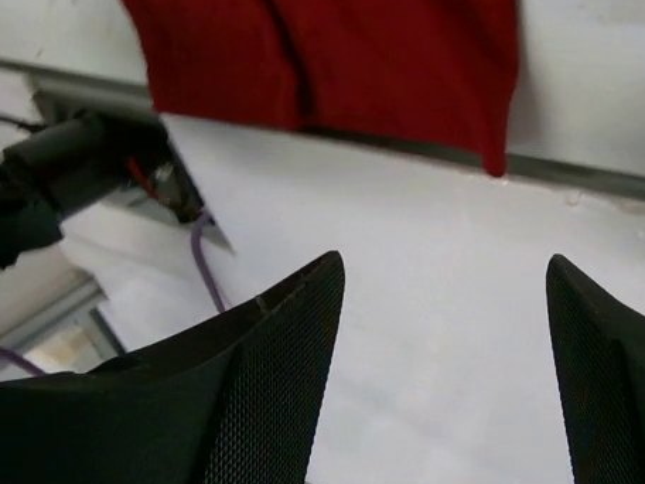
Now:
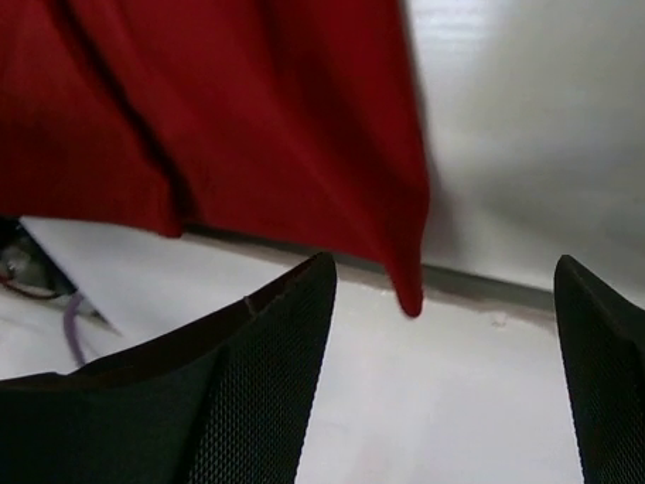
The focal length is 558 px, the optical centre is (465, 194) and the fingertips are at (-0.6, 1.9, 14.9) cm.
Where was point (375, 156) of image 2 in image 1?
[475, 24]
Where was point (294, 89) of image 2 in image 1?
out of view
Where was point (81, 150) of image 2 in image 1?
[229, 55]
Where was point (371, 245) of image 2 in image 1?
[464, 125]
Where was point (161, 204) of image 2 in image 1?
[288, 101]
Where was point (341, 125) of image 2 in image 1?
out of view
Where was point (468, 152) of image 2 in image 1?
[560, 32]
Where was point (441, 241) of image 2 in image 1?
[526, 123]
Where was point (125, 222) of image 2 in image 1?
[256, 123]
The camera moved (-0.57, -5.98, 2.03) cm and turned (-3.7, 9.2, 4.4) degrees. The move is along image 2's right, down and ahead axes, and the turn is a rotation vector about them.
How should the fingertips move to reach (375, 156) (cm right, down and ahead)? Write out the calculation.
Same point in image 1: (475, 24)
Lens distortion: small
Corrected for the turn = (475, 24) rotated by (3.7, -9.2, -4.4) degrees = (369, -15)
Parallax in y = -15 - 156 = -171 px
Pixels from centre = -15 - 194 = -209 px
Depth = (focal length × move down - pixels from centre × move ahead) / parallax = (558 × (-5.98) - (-209) × 2.03) / (-171) = (-3336.84 - (-424.27)) / (-171) = -2912.57 / (-171) = 17.0 cm
Right of the camera = (x - centre x) × depth / focal length = (375 - 465) × 17.0 / 558 = -2.7 cm
Down from the camera = (y - centre y) × depth / focal length = (156 - 194) × 17.0 / 558 = -1.2 cm
From the fingertips = (right, down, depth) - fingertips = (-2.7, -1.2, 17.0) - (-0.6, 1.9, 14.9) = (-2.1, -3.1, 2.1) cm
Between the fingers? no
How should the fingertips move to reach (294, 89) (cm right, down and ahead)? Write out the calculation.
Same point in image 1: out of view, so can't triangulate
Estimated depth ≈ 16.3 cm
Right of the camera = (x - centre x) × depth / focal length = (294 - 465) × 16.3 / 558 = -5.0 cm
Down from the camera = (y - centre y) × depth / focal length = (89 - 194) × 16.3 / 558 = -3.1 cm
From the fingertips = (right, down, depth) - fingertips = (-5.0, -3.1, 16.3) - (-0.6, 1.9, 14.9) = (-4.4, -5.0, 1.4) cm
Between the fingers? no
